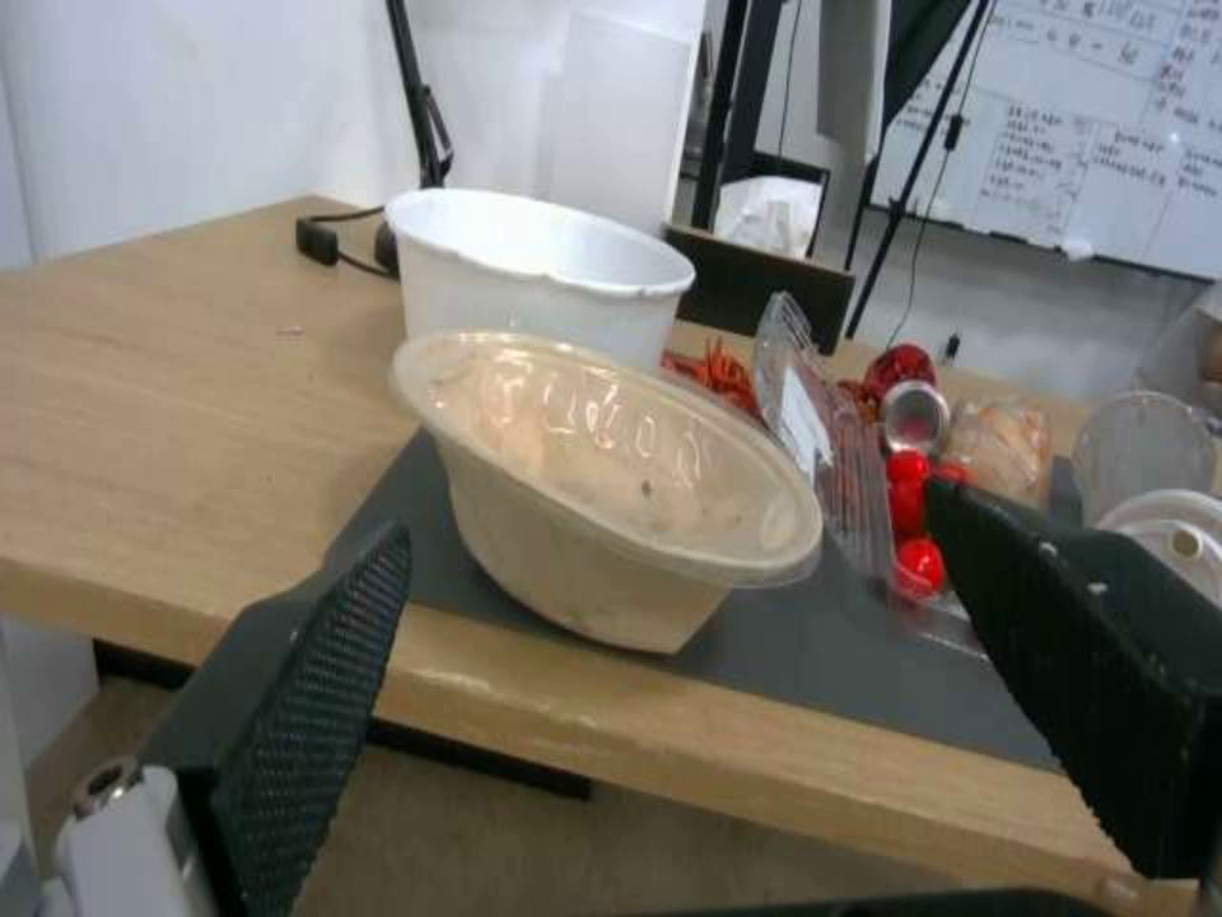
estimated width of the beige bowl:
5.6 in
